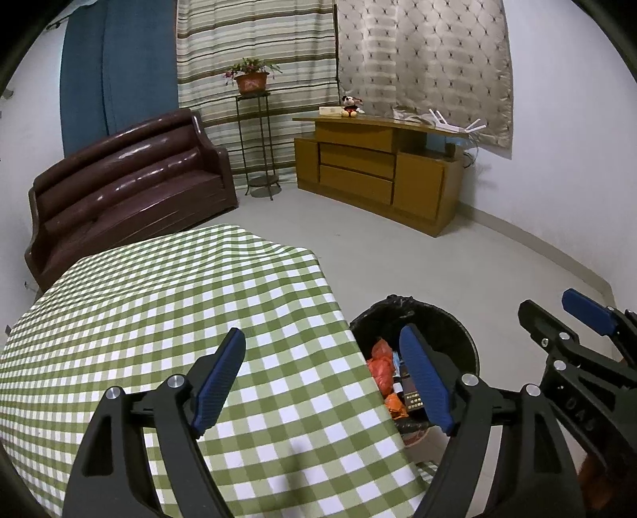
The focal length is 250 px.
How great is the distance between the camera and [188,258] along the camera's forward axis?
37.2 cm

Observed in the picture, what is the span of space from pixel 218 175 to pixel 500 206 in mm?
2064

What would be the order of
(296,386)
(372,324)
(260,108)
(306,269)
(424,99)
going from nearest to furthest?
(296,386) → (306,269) → (372,324) → (424,99) → (260,108)

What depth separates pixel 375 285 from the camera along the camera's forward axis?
1094mm

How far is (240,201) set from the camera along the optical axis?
1934mm

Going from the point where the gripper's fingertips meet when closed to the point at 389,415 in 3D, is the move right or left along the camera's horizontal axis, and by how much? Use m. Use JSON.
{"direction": "right", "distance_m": 0.053}

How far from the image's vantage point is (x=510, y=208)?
1282 millimetres

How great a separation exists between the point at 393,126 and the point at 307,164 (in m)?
0.871

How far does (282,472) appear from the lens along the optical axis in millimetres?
127

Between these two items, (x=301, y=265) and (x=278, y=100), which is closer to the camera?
(x=301, y=265)

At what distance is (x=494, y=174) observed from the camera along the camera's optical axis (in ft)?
4.106

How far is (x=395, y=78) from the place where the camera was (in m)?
1.349

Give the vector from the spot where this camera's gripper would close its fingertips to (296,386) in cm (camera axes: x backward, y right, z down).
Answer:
(-5.4, -2.1, 6.3)

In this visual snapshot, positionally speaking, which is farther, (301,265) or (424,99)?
(424,99)

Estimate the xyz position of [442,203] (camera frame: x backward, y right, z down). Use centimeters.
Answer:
(-123.9, 68.4, -36.6)

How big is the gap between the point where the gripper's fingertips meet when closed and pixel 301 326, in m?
0.107

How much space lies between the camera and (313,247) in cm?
135.3

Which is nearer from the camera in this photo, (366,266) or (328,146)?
(366,266)

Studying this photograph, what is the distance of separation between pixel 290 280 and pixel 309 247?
3.544 ft

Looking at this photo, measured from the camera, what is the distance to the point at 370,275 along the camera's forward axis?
1150 mm

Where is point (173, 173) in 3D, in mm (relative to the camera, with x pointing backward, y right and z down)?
(-1635, -1216, -775)

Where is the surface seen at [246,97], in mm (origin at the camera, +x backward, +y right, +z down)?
(-1478, -580, -1311)

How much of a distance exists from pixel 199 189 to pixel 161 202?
299 mm

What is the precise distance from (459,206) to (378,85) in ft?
3.702

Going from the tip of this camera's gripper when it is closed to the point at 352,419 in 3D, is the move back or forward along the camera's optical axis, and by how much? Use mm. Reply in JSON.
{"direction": "forward", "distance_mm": 27}

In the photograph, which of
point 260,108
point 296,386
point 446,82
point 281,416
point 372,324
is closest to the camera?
point 281,416

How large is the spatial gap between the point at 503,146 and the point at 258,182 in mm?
1912
